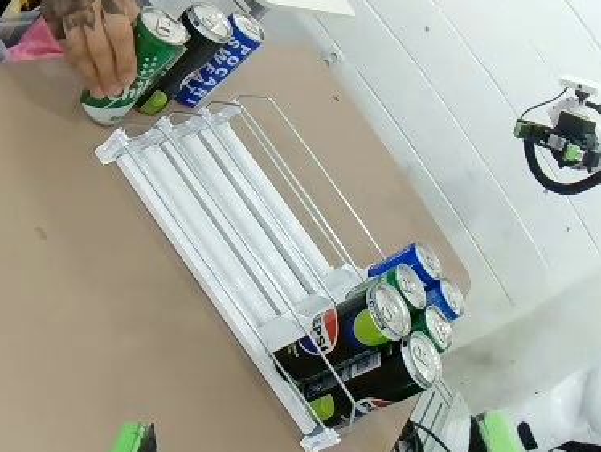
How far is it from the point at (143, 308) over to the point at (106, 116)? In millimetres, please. around 209mm
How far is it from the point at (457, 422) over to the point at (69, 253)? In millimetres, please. around 864mm
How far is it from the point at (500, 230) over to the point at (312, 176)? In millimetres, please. around 1390mm
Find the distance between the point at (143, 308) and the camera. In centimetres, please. around 50cm
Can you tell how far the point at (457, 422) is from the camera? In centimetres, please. around 107cm
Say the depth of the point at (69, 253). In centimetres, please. around 47cm
